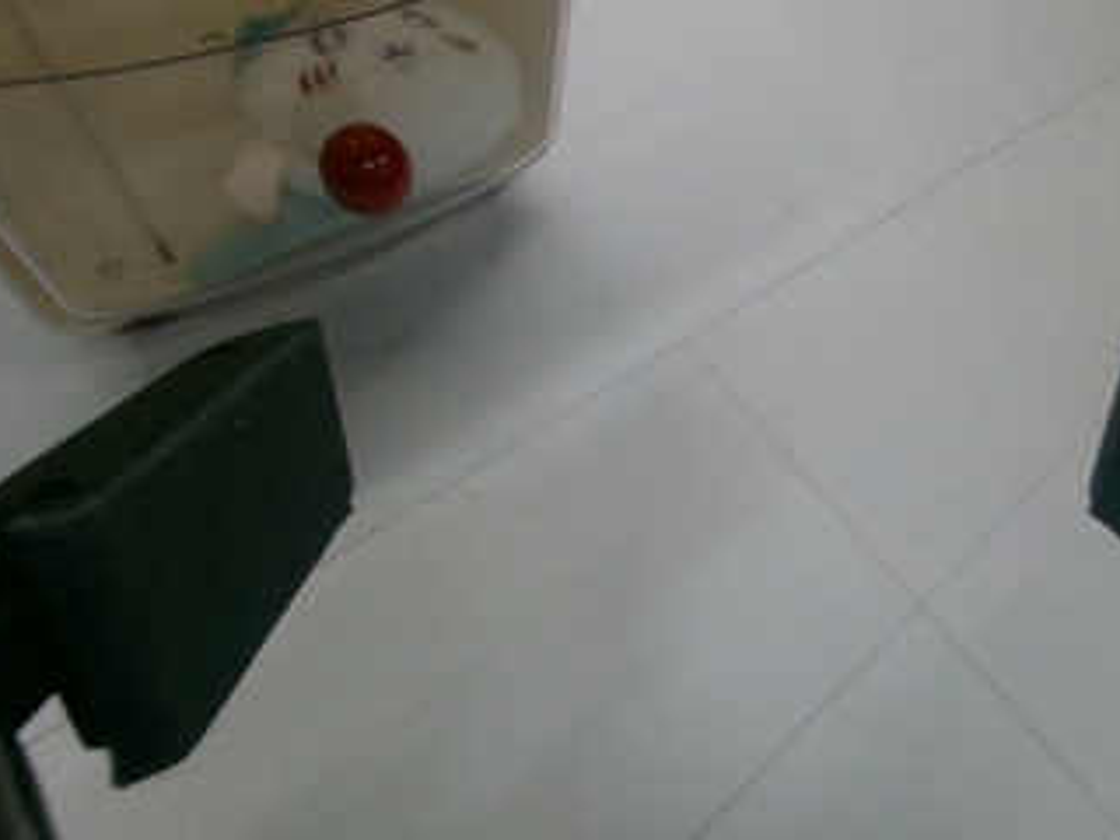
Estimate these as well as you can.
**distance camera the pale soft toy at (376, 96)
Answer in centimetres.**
I'd say 15.6cm.

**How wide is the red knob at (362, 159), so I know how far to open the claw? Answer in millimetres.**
Best guess: 16mm.

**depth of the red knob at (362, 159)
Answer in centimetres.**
The camera is 14.3cm from the red knob at (362, 159).

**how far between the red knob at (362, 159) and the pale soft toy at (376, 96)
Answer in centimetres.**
Around 2.3cm, point to point.

